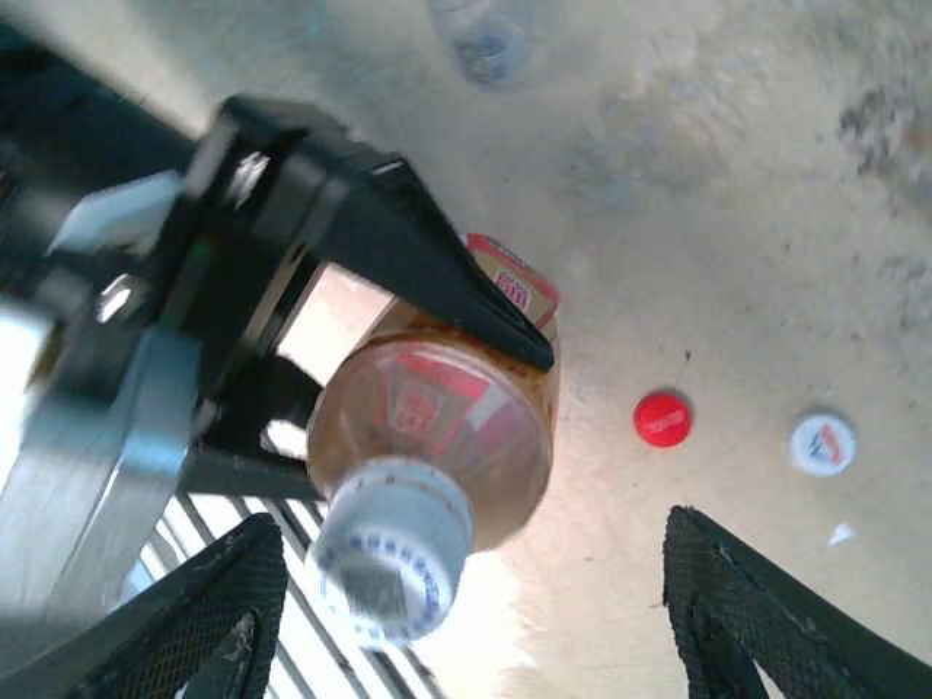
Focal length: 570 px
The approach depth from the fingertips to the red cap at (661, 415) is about 8 inches.
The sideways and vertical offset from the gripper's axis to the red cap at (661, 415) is 4 inches right and 4 inches down.
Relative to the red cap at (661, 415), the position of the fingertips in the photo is lower.
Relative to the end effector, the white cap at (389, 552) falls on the left.
